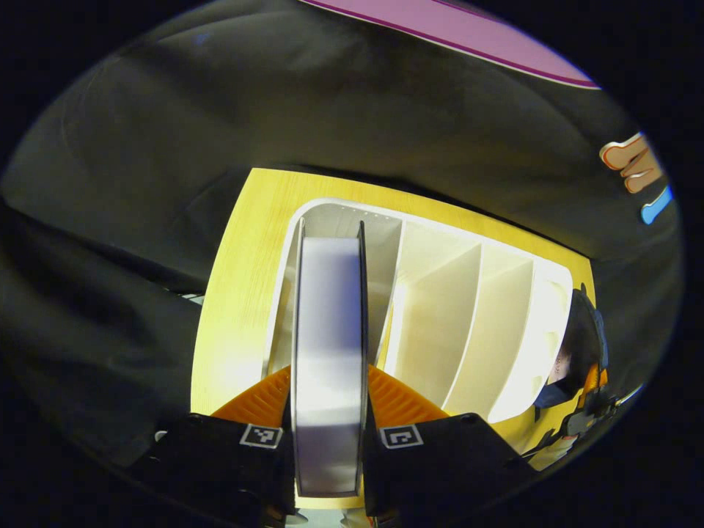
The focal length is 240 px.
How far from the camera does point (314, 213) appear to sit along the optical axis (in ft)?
0.585

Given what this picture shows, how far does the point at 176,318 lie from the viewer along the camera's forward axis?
1.570 ft

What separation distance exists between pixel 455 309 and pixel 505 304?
3.57 inches

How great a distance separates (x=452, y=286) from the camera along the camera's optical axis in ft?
0.781

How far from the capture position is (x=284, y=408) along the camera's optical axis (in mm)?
83

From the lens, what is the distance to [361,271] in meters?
0.129

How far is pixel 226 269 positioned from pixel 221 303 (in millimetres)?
59

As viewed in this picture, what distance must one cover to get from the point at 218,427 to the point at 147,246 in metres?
0.452

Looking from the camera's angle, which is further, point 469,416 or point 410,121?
point 410,121

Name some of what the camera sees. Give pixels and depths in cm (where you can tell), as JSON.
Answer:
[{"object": "schoolbag", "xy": [576, 353]}, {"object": "white bookshelf", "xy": [449, 307], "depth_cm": 23.2}, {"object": "yellow table", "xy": [244, 294], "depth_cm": 31.9}]

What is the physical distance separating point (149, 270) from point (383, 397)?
54.4 centimetres

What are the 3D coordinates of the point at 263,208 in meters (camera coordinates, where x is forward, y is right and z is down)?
(0.353, -0.142, -0.103)

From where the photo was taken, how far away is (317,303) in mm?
118

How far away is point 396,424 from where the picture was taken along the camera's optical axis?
7.3cm

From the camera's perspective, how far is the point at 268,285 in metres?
0.330

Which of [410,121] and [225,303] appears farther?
[225,303]

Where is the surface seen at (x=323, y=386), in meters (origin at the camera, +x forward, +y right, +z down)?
(0.096, -0.013, 0.066)

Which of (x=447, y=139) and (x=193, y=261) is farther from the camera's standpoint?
(x=193, y=261)
